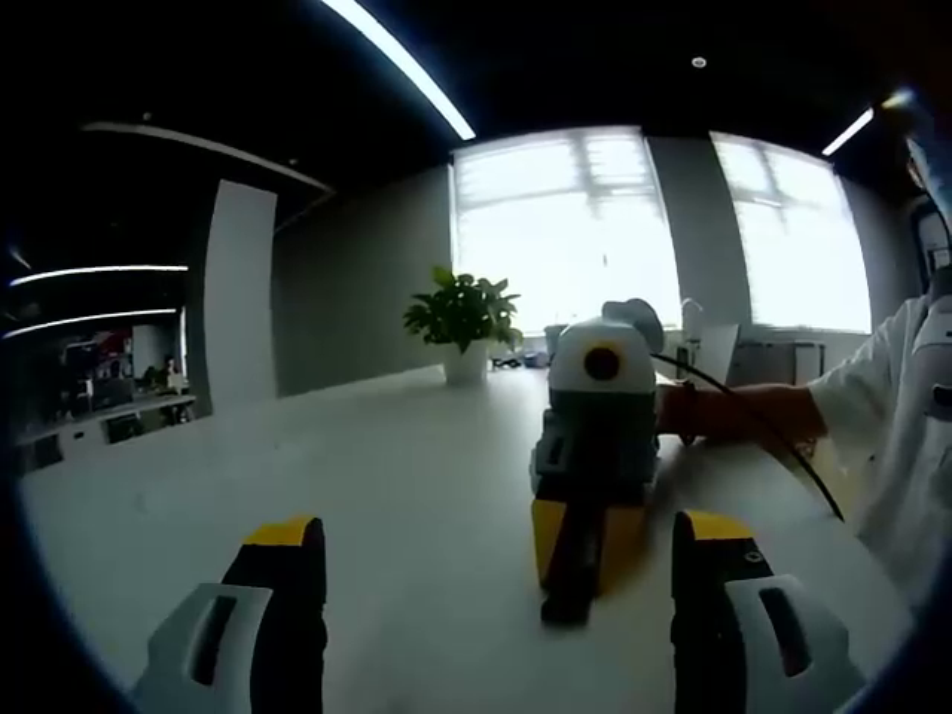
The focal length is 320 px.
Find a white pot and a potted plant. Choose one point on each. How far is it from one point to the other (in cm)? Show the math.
White pot: pixel (464, 368), depth: about 93.2 cm
Potted plant: pixel (467, 316), depth: about 89.0 cm
Offset across the image: about 14.8 cm
Depth offset = 93.2 - 89.0 = 4.2 cm
Straight-line distance = sqrt(offset across the image^2 + depth offset^2) = sqrt(14.8^2 + 4.2^2) = 15.4 cm
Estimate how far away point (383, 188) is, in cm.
256.4
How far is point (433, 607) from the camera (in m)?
0.128
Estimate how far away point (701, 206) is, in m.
1.757
